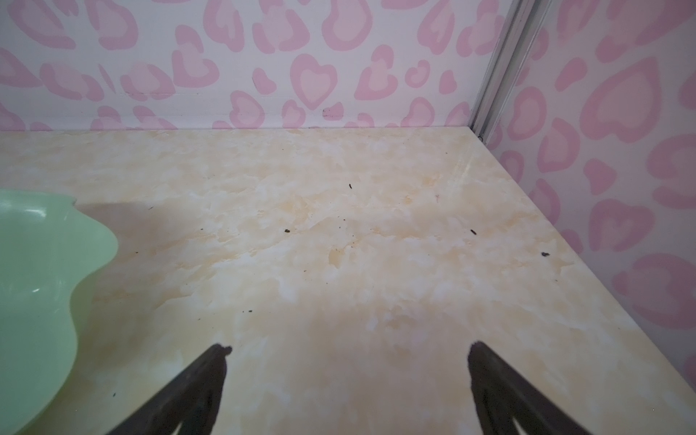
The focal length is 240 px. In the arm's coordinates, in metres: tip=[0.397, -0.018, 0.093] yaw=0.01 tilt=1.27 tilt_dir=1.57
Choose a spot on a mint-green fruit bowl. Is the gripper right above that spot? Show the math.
Mint-green fruit bowl: at (56, 247)
Where the gripper would land: (341, 407)
Offset right in the picture ≈ -0.202 m
Offset up in the picture ≈ 0.081 m
Picture right, in the arm's axes = (cos(yaw), sin(yaw)) = (cos(0.01), sin(0.01)) = (1.000, 0.010)
Picture up, in the arm's axes = (-sin(yaw), cos(yaw)) = (-0.010, 1.000)
Move = offset right · picture right + offset up · picture up = -0.202 · (1.000, 0.010) + 0.081 · (-0.010, 1.000) = (-0.203, 0.079) m
Goal = tip + move = (0.397, -0.018) + (-0.203, 0.079) = (0.194, 0.061) m
Length of the move = √((-0.203)² + 0.079²) = 0.218 m
Lined up (within 0.02 m)? 0.218 ≥ 0.02, so no
